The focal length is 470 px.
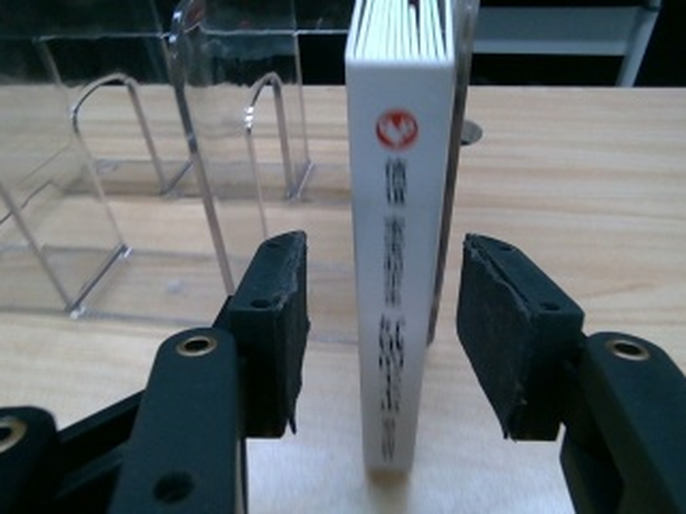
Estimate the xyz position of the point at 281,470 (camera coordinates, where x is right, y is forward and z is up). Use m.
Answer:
(-0.021, 0.157, -0.072)

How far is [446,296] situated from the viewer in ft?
0.700

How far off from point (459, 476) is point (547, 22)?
1.684 m

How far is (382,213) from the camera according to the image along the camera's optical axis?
86 mm

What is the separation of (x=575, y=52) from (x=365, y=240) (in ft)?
5.721

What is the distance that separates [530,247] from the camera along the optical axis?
0.235 metres

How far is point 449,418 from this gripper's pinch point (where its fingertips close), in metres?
0.081

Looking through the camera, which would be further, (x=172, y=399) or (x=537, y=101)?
(x=537, y=101)

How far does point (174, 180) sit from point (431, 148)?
0.794 feet

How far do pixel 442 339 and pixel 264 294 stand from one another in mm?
132

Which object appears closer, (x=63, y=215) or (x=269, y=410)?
(x=269, y=410)

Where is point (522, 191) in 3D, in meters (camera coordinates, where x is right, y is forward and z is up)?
(0.105, 0.272, 0.038)

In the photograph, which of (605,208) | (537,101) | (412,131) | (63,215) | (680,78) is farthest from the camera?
(680,78)

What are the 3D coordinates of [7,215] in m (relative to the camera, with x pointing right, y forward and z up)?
(-0.189, 0.262, 0.024)

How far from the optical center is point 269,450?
163 millimetres

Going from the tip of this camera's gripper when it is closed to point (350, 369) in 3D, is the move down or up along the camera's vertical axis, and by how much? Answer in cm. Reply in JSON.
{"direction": "down", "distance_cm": 3.8}

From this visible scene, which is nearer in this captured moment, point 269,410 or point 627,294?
point 269,410

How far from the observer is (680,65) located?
150.0cm

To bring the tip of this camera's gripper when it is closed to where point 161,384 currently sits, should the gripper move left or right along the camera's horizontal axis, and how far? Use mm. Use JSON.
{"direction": "left", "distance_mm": 34}

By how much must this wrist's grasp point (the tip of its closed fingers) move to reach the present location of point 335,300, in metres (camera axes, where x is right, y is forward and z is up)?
(-0.013, 0.101, -0.014)

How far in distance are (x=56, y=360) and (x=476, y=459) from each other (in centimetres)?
17.4

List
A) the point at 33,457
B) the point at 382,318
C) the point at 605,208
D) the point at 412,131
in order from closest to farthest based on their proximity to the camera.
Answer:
the point at 33,457 → the point at 412,131 → the point at 382,318 → the point at 605,208

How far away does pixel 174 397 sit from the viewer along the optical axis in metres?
0.060

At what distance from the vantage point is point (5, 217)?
0.855 feet

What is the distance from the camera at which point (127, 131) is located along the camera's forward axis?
0.367m

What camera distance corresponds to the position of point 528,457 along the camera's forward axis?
15.6cm

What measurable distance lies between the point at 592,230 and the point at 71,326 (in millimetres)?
261
